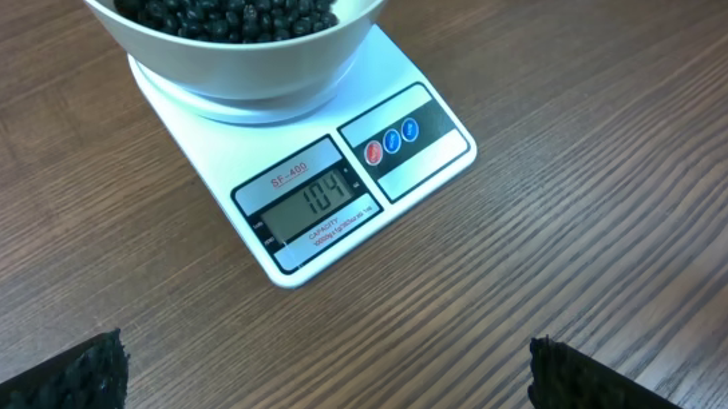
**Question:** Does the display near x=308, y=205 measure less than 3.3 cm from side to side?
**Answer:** yes

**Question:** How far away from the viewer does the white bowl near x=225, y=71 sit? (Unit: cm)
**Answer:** 18.5 cm

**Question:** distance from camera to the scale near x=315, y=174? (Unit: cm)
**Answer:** 24.6 cm

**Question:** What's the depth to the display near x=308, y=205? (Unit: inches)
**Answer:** 9.5 in

